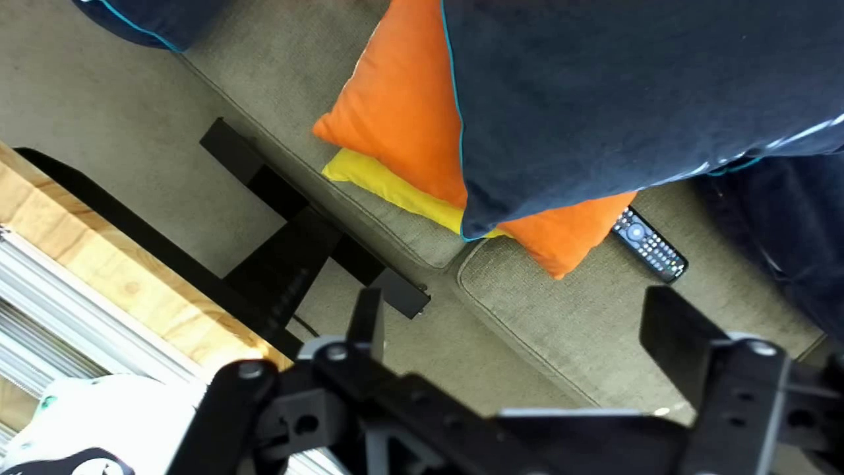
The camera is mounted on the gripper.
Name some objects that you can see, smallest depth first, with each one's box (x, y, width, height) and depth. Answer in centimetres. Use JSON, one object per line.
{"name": "dark blue pillow", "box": [442, 0, 402, 239], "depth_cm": 39.1}
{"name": "orange pillow", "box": [313, 0, 322, 279], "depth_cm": 53.0}
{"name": "dark blue pillow", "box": [692, 151, 152, 191], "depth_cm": 64.5}
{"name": "yellow pillow", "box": [322, 148, 185, 90], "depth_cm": 65.1}
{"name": "gray couch", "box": [185, 0, 636, 414], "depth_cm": 70.2}
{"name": "black metal stand", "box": [200, 118, 231, 216], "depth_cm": 71.2}
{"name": "black remote control", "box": [613, 206, 75, 77], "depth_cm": 73.6}

